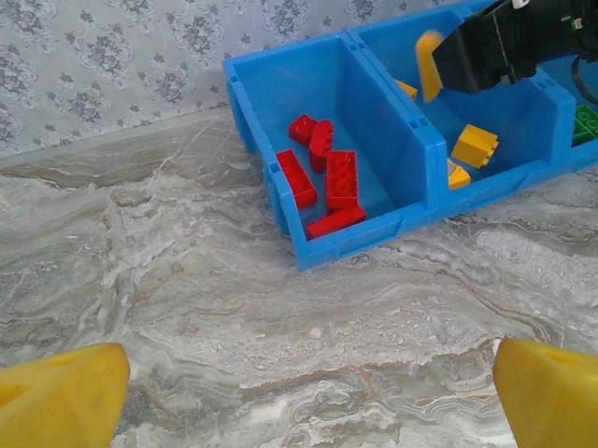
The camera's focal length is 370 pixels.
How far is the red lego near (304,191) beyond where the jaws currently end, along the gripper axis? 0.299 m.
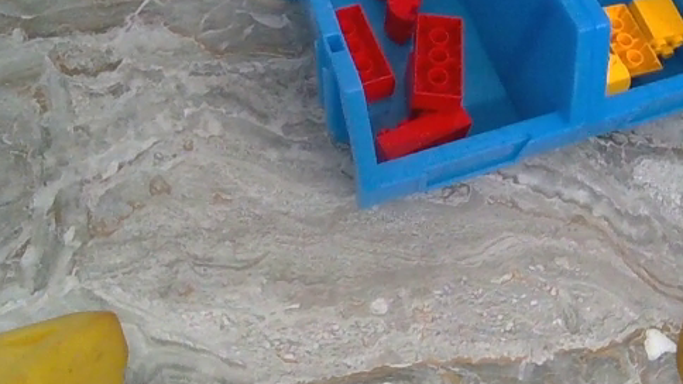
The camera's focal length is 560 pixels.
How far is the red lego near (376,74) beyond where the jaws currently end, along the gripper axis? 0.290 m.
